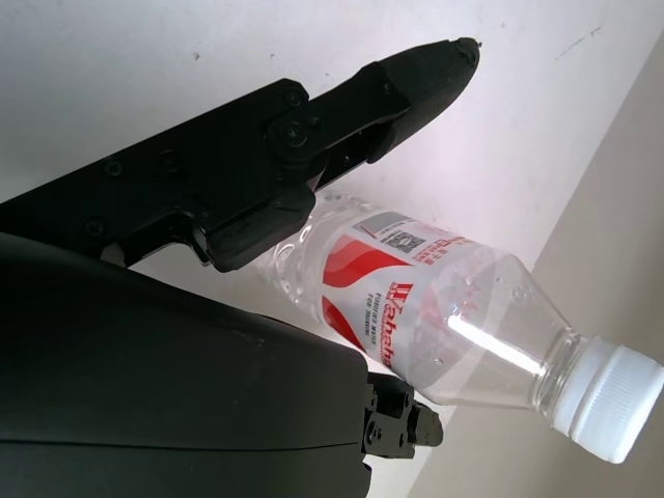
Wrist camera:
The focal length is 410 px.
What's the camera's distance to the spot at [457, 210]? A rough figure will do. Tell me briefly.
It's roughly 36 cm from the lens.
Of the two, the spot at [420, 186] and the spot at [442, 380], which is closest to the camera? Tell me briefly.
The spot at [442, 380] is closest.
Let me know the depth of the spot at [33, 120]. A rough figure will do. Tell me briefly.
14 cm, roughly.
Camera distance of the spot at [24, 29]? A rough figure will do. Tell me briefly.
13 cm from the camera.
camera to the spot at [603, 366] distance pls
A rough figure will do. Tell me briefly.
Roughly 12 cm from the viewpoint.
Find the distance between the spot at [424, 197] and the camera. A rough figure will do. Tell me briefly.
Roughly 32 cm.
